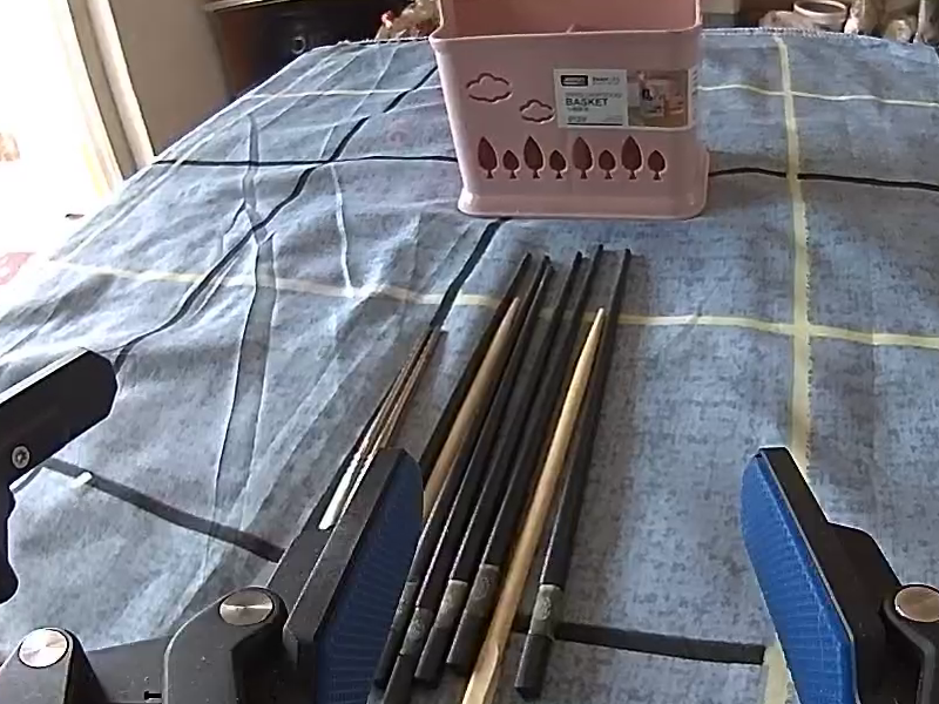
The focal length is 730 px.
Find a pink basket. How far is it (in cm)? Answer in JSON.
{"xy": [565, 55], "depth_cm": 36.8}
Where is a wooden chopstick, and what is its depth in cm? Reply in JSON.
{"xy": [486, 675], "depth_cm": 19.4}
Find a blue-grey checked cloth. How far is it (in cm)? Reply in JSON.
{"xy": [910, 293], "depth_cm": 32.3}
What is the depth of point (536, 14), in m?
0.402
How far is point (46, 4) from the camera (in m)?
1.209
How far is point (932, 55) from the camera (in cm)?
60.6
